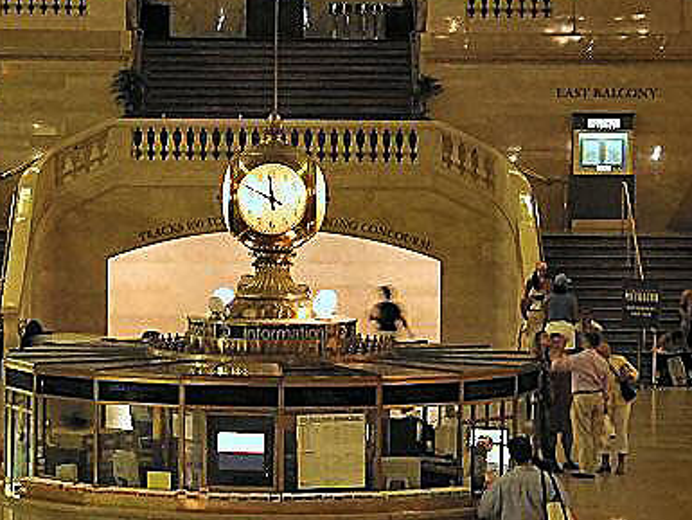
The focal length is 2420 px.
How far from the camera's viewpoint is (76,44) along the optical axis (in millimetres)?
33087

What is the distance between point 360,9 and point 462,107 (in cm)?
722

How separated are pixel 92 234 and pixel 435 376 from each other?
18.0 meters

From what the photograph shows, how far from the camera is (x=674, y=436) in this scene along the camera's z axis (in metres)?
22.5

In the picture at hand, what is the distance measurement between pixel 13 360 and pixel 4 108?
20250mm

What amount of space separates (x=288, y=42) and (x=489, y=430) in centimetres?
2340

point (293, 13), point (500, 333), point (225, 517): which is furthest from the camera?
point (293, 13)

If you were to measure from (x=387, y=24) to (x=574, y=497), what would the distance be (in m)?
19.1

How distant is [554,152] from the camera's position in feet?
110

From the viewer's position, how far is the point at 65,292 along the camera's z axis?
30.2 m

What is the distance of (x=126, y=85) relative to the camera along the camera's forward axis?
33.0 meters

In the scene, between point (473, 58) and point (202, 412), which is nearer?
point (202, 412)

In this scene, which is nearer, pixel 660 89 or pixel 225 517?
pixel 225 517

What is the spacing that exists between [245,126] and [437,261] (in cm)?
336

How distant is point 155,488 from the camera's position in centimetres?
1248

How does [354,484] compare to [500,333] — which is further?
[500,333]

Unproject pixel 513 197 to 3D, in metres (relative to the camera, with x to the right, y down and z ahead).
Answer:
(2.00, -0.75, 29.13)

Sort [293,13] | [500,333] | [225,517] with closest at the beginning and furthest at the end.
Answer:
[225,517] < [500,333] < [293,13]

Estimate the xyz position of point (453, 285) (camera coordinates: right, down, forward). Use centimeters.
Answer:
(135, 32, 3047)

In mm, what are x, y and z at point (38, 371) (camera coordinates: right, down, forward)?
(-1622, 588, 12750)

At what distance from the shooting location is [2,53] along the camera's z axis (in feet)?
108

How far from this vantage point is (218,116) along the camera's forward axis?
1321 inches

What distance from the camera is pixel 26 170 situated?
97.9ft
